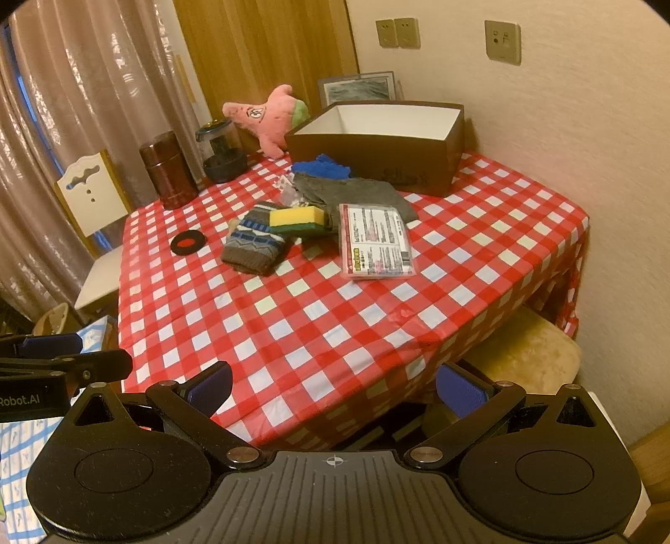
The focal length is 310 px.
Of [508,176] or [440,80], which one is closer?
[508,176]

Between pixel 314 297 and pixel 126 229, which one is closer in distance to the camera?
pixel 314 297

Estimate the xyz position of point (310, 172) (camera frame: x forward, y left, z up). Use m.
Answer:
(0.552, 0.045, 0.219)

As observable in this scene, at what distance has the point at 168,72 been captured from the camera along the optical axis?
43.81 inches

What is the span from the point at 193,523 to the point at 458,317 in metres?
0.374

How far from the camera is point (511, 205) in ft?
1.609

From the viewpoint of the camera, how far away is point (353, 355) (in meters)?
0.351

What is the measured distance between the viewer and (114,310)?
4.010 feet

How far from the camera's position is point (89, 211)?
1.202 m

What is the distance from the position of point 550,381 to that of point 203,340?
23.32 inches

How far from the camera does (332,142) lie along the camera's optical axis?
1.826ft

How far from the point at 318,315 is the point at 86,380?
315 millimetres

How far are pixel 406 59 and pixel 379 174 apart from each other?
0.417 meters

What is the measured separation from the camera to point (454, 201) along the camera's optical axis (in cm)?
52.8

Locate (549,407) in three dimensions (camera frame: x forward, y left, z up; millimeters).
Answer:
(67, -59, -32)

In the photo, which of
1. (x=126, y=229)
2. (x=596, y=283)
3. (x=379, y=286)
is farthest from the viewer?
(x=126, y=229)

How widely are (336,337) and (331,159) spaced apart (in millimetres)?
350

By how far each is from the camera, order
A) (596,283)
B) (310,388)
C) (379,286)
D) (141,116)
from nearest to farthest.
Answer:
(310,388)
(379,286)
(596,283)
(141,116)

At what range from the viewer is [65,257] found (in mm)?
1354

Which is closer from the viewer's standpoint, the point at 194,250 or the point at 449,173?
the point at 449,173

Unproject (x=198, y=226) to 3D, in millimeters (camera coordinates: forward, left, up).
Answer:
(642, 302, 144)

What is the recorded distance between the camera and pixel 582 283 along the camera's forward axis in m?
0.529

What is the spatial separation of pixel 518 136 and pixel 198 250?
0.696 m
